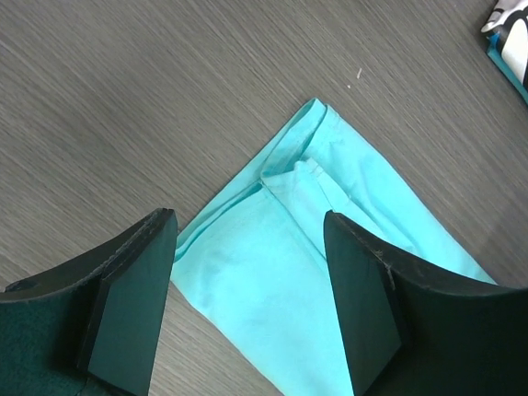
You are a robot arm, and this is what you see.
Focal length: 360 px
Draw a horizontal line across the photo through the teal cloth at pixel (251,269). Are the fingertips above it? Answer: Yep
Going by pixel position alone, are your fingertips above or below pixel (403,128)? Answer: Below
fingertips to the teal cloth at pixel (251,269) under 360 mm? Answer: Yep
